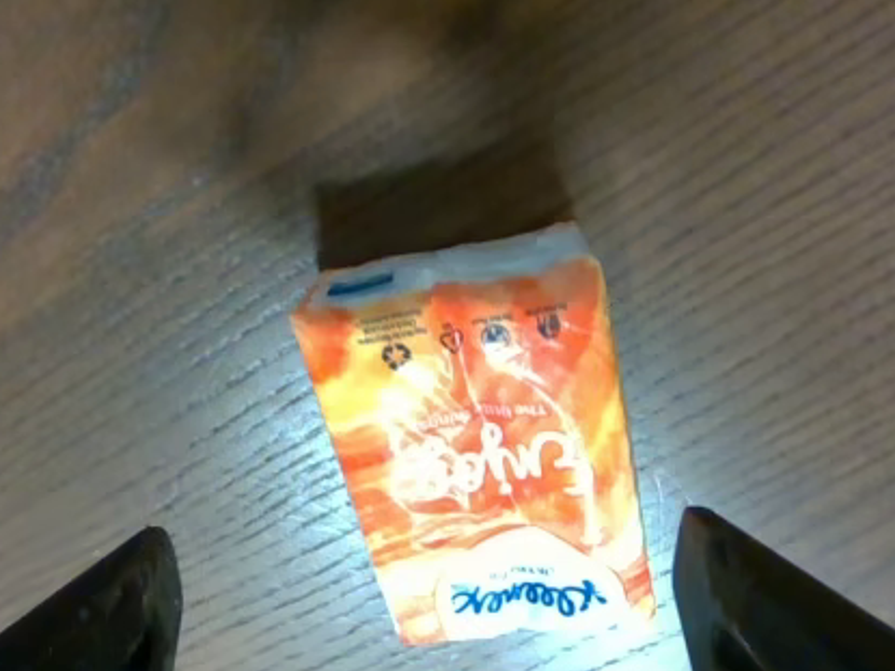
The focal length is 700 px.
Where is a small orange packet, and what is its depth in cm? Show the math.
Location: (451, 337)
Edges: (344, 473), (624, 417)
Size in the image = sqrt((624 - 344)^2 + (473 - 417)^2) = 286 px
True size: about 4.7 cm
Depth = focal length * true size / size in the image = 700 * 4.7 / 286 = 11.5 cm
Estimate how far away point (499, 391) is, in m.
0.111
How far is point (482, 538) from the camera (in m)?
0.122
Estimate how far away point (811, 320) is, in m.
0.137
